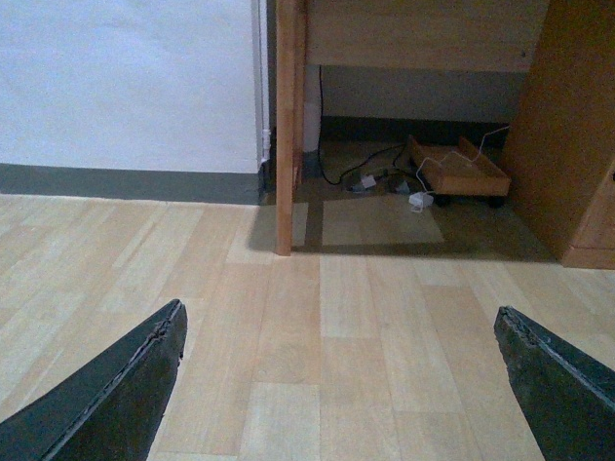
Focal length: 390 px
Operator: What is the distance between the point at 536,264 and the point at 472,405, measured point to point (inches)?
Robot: Approximately 21.1 inches.
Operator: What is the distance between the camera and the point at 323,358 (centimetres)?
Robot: Approximately 73.9 centimetres.
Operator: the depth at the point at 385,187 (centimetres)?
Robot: Approximately 142.5 centimetres.
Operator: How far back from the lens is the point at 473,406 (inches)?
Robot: Approximately 25.7 inches.
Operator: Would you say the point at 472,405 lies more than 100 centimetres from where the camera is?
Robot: No.
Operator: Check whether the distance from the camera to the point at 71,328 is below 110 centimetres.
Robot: Yes.
